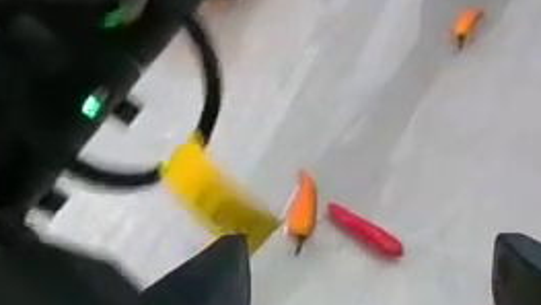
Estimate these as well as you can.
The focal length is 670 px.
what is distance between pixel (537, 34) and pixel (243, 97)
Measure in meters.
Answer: About 0.282 meters.
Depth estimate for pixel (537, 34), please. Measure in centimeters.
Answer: About 59.2 centimeters.
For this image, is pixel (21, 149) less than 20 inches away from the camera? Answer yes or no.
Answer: Yes.
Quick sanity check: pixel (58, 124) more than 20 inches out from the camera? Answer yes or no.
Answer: No.
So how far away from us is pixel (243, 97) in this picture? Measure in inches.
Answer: About 20.2 inches.
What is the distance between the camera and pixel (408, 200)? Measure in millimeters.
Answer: About 469 millimeters.
